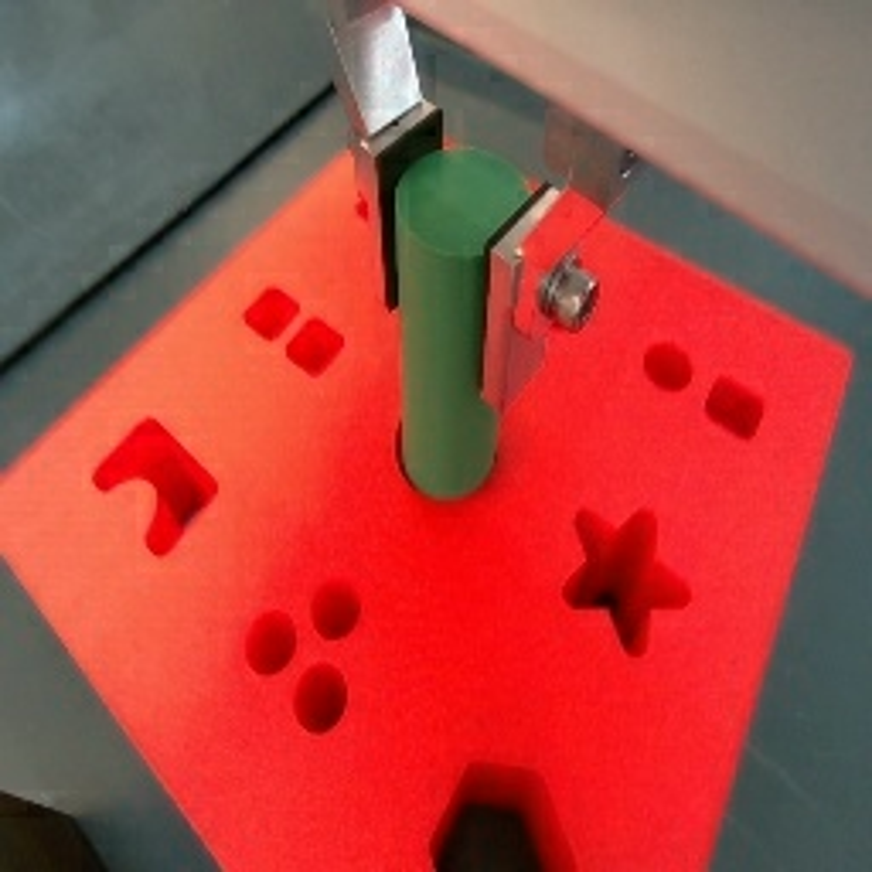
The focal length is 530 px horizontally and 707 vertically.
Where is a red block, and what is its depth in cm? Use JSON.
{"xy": [318, 659], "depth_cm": 15.2}
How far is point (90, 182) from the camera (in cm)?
28.9
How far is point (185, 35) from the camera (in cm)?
32.3
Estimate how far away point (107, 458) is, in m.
0.186
